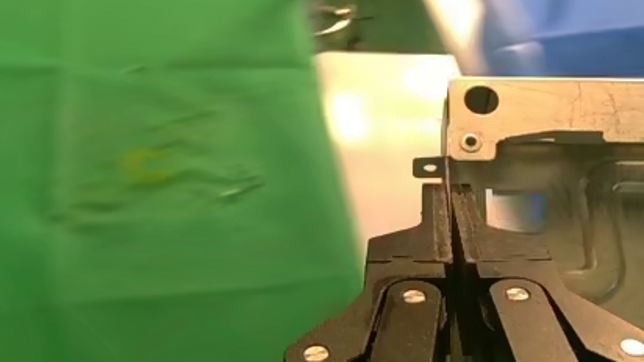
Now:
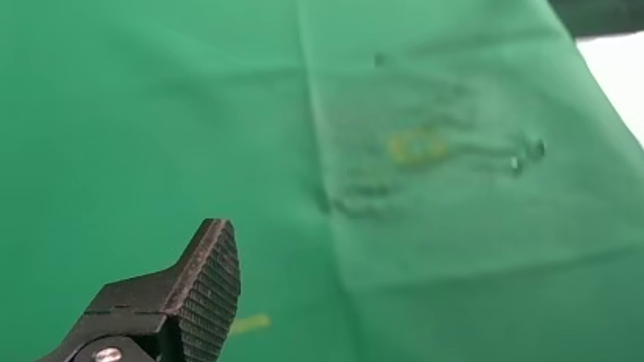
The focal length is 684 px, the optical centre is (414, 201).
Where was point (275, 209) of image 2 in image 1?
[1, 216]
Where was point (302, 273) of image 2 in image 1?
[15, 282]
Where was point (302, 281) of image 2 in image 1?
[14, 290]
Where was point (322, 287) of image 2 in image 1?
[32, 297]
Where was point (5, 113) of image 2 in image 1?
out of view
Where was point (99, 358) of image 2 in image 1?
on the gripper
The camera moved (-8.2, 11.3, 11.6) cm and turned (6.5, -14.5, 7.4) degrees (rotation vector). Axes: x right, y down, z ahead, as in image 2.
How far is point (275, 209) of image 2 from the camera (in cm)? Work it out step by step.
In image 1: (1, 216)
Lens distortion: small
Without the rotation = (1, 216) rotated by (-6.5, 14.5, -7.4) degrees = (215, 326)
Shift in y = 326 - 209 = 117 px
Pixels from centre = 326 - 201 = 125 px
Depth = (focal length · move down - pixels from centre · move ahead) / shift = (684 · 11.3 - 125 · 11.6) / 117 = (7729.2 - 1450) / 117 = 6279.2 / 117 = 53.7 cm
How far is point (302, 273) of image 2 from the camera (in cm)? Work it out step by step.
In image 1: (15, 282)
Lens distortion: small
Without the rotation = (15, 282) rotated by (-6.5, 14.5, -7.4) degrees = (232, 386)
Shift in y = 386 - 273 = 113 px
Pixels from centre = 386 - 201 = 185 px
Depth = (focal length · move down - pixels from centre · move ahead) / shift = (684 · 11.3 - 185 · 11.6) / 113 = (7729.2 - 2146) / 113 = 5583.2 / 113 = 49.4 cm
